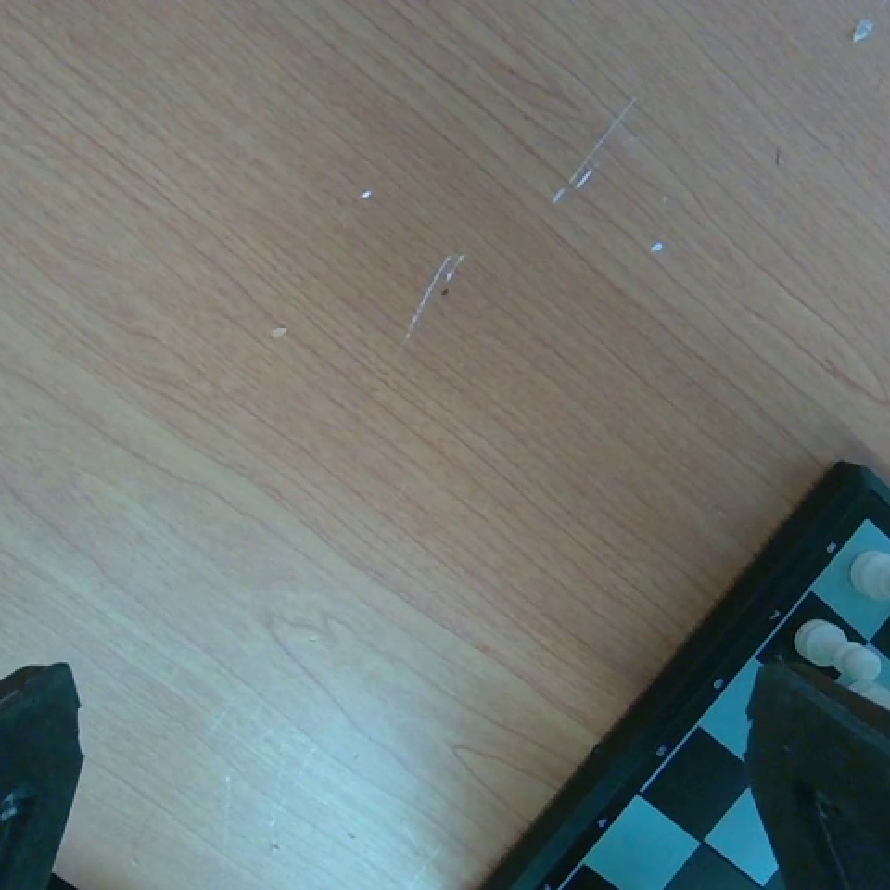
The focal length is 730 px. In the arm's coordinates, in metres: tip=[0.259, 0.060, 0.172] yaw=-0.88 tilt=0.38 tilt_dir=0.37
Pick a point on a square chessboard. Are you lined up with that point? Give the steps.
Square chessboard: at (657, 814)
Where the gripper would land: (357, 513)
Gap right in the picture: about 0.107 m
Gap up in the picture: about -0.109 m
Picture right, in the arm's axes = (cos(yaw), sin(yaw)) = (cos(-0.88), sin(-0.88)) = (0.637, -0.771)
Picture up, in the arm's axes = (-sin(yaw), cos(yaw)) = (0.771, 0.637)
Move = gap right * picture right + gap up * picture up = 0.107 * (0.637, -0.771) + (-0.109) * (0.771, 0.637) = (-0.016, -0.152) m
New position = tip + move = (0.259, 0.060) + (-0.016, -0.152) = (0.243, -0.092) m
Length of the move = sqrt((-0.016)^2 + (-0.152)^2) = 0.153 m
Lined up (within 0.02 m)? 0.153 >= 0.02, so no
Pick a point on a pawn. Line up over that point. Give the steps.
Pawn: at (820, 640)
Where the gripper would land: (357, 513)
Gap right in the picture: about 0.160 m
Gap up in the picture: about -0.044 m
Picture right, in the arm's axes = (cos(yaw), sin(yaw)) = (cos(-0.88), sin(-0.88)) = (0.637, -0.771)
Picture up, in the arm's axes = (-sin(yaw), cos(yaw)) = (0.771, 0.637)
Move = gap right * picture right + gap up * picture up = 0.160 * (0.637, -0.771) + (-0.044) * (0.771, 0.637) = (0.068, -0.151) m
New position = tip + move = (0.259, 0.060) + (0.068, -0.151) = (0.327, -0.091) m
Length of the move = sqrt(0.068^2 + (-0.151)^2) = 0.166 m
Lined up already (within 0.02 m)? 0.166 >= 0.02, so no
